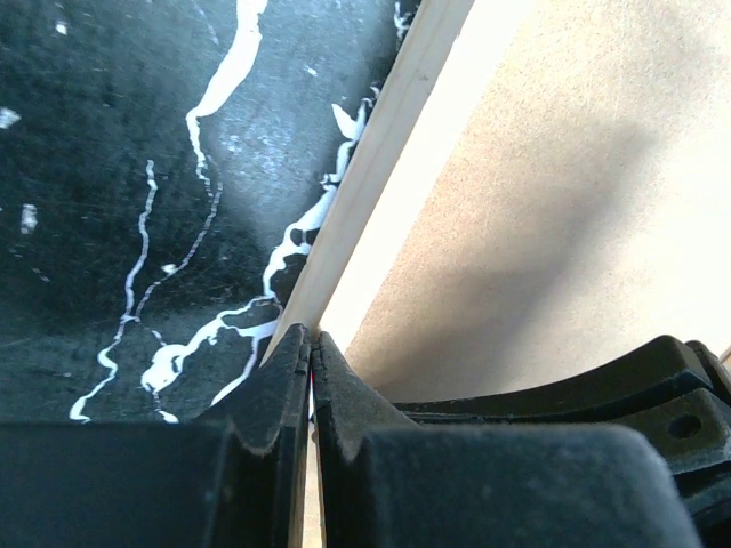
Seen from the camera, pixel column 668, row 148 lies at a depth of 8 inches.
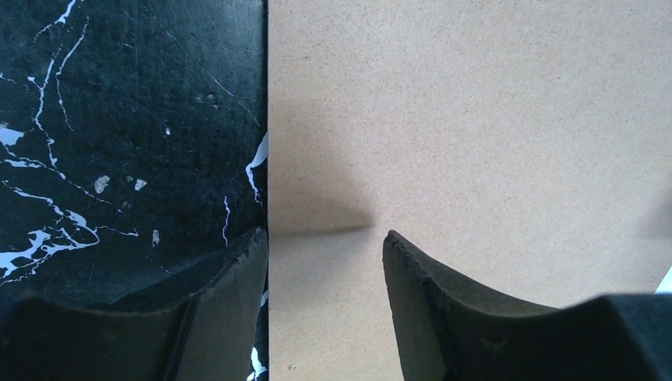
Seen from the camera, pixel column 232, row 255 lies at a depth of 4 inches.
